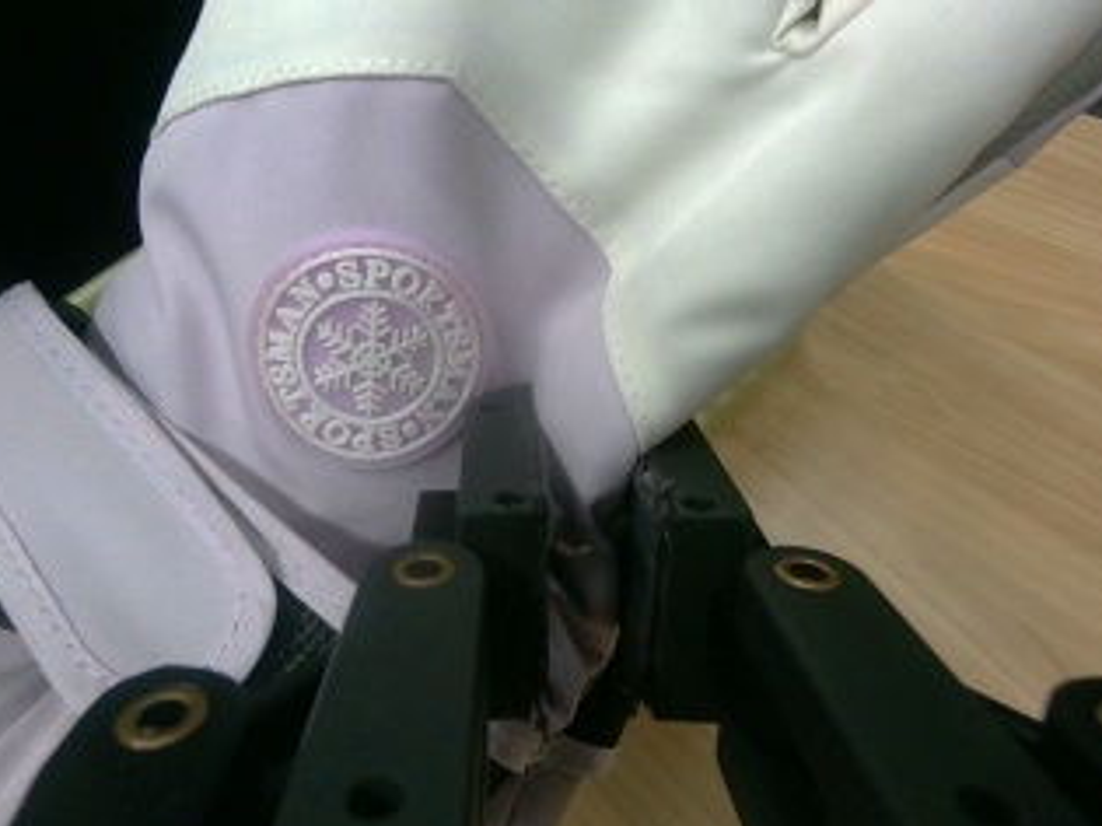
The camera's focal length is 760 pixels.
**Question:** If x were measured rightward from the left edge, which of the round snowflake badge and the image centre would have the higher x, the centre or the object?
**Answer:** the centre

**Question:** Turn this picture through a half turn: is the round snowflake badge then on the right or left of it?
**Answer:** right

